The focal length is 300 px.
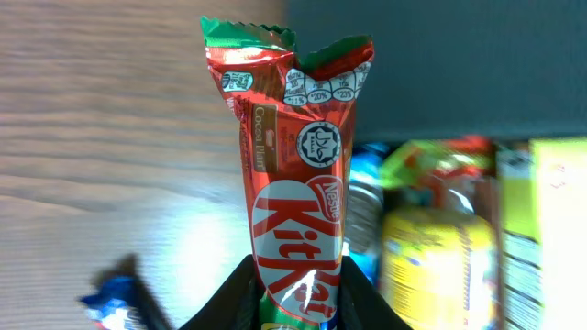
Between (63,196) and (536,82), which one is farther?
(63,196)

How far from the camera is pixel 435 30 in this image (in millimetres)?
145

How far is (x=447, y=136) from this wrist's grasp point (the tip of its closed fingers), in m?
0.090

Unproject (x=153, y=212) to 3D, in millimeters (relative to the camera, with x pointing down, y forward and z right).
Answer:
(33, 208, -100)

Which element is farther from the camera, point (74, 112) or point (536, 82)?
point (74, 112)

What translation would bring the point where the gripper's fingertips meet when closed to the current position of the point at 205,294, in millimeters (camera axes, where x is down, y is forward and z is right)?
(63, 125, -66)

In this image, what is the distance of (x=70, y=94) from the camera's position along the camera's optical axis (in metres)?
0.192

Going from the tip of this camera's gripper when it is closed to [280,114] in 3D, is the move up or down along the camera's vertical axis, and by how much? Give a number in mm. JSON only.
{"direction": "up", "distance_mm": 46}

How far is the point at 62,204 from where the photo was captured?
0.203 m

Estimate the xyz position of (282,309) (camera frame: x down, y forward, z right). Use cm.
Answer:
(3.6, 7.4, -0.3)

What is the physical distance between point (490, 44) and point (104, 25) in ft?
0.731

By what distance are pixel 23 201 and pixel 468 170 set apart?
0.960 feet

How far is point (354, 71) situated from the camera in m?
0.069

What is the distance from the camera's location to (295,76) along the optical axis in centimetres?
6.9

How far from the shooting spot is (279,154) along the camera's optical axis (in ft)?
0.231

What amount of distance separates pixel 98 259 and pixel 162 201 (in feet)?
0.212

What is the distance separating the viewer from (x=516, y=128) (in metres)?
0.132

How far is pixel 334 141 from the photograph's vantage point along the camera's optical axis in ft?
0.226

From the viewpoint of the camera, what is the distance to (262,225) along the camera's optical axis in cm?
7.4

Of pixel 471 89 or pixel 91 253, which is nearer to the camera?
pixel 471 89

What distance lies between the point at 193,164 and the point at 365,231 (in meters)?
0.122

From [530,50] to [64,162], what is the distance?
0.924 ft

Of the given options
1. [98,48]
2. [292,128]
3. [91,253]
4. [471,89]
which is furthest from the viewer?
[91,253]

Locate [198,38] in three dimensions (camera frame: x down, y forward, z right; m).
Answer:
(-0.082, 0.191, -0.063)

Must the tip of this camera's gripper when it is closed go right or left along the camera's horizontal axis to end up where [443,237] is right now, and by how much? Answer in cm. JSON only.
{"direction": "right", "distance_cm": 7.4}

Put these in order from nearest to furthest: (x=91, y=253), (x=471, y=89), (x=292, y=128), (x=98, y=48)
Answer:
(x=292, y=128)
(x=471, y=89)
(x=98, y=48)
(x=91, y=253)

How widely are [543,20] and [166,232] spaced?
0.842ft
